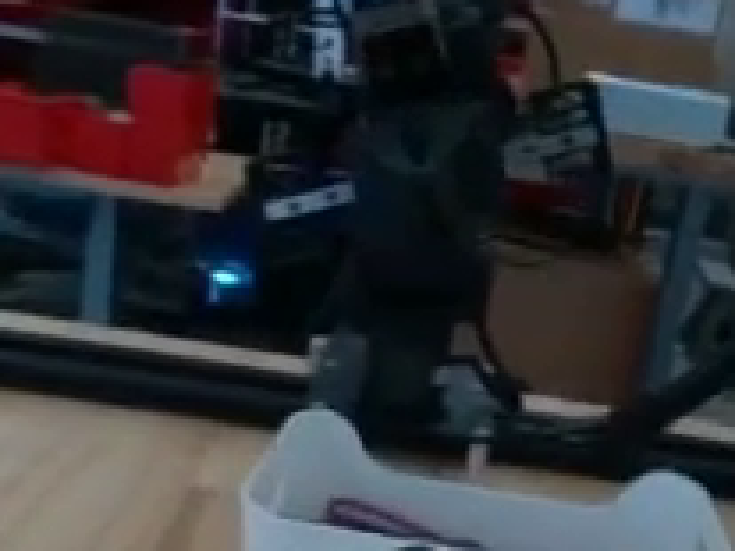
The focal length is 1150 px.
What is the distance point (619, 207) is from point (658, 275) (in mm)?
169

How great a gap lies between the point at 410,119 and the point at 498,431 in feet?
0.82

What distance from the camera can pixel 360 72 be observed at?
1.961 feet

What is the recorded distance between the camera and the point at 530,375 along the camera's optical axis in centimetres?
235.4

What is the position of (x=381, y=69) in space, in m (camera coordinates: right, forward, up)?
(0.009, 0.605, 0.103)

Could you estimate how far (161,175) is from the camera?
218.1 cm

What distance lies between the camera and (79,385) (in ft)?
2.49

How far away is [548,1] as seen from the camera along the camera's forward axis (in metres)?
2.39

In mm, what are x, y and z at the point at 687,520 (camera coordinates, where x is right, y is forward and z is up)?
(144, 500, -110)

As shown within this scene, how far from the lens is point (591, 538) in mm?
530

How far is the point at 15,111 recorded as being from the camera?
2160mm

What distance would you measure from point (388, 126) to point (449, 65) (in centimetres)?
4.6

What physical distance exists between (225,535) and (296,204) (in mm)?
169

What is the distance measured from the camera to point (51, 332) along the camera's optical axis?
847mm

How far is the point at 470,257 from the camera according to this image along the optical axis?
717mm

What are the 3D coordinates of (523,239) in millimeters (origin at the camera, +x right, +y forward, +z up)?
(324, 2371, 69)
